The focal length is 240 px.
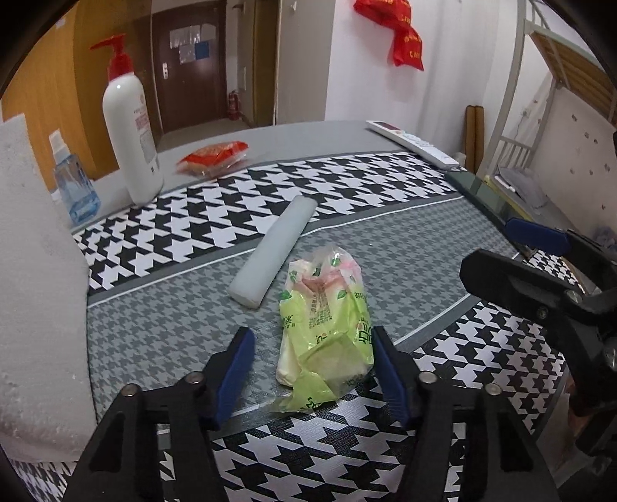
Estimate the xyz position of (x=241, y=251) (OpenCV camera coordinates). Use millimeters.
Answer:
(-51, -13, 170)

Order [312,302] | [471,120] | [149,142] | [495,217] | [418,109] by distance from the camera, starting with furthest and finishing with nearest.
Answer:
[471,120] > [418,109] > [495,217] > [149,142] > [312,302]

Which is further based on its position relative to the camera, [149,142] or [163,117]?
[163,117]

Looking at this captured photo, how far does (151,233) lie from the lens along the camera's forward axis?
0.180 m

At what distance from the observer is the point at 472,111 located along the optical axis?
4.407 ft

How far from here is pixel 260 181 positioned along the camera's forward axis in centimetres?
23.6

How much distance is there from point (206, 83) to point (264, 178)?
141.29 inches

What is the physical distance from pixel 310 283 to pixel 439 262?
0.393 feet

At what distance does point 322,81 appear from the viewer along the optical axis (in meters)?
0.972

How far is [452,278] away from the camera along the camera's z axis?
0.539 ft

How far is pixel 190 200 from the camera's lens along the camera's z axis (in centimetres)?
20.9

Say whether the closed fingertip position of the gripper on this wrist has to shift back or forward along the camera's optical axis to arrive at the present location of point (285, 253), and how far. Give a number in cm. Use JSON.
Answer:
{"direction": "forward", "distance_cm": 3.2}

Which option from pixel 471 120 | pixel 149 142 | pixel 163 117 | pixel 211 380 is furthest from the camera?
pixel 163 117

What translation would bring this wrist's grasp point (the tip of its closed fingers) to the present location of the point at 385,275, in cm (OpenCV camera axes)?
(5.3, -3.0, 3.2)

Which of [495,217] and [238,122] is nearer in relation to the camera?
[495,217]

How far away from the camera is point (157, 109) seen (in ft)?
7.402

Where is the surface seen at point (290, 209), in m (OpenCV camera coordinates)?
(-0.016, -0.047, 0.187)

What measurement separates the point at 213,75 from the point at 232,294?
3736mm

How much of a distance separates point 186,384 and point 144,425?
24 mm

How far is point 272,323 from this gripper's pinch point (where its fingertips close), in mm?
22

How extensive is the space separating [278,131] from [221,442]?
40.5 centimetres

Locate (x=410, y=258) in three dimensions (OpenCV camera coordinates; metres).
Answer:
(0.079, -0.008, 0.175)

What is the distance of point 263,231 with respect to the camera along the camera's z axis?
0.185 m

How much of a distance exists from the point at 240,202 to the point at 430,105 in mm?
1757

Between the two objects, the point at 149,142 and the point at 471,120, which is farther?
the point at 471,120

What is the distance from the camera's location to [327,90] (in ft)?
3.188

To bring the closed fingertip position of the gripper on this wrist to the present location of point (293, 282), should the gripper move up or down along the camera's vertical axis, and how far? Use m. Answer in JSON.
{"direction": "up", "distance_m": 0.028}
